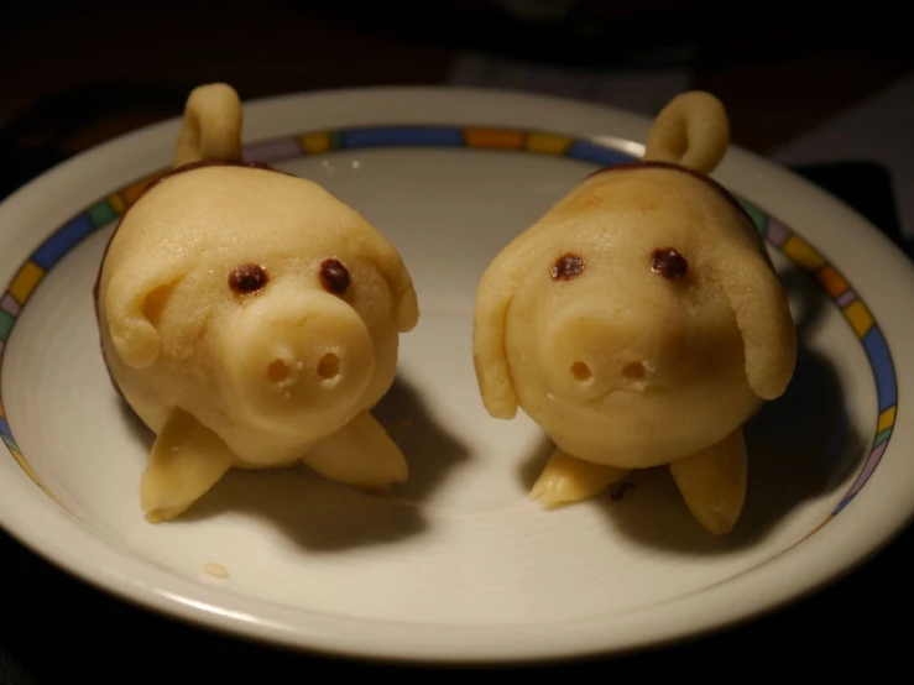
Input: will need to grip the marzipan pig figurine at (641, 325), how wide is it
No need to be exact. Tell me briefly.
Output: About 6 cm, judging by the image.
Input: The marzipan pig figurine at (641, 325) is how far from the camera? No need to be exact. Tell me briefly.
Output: The marzipan pig figurine at (641, 325) sits about 27 cm away.
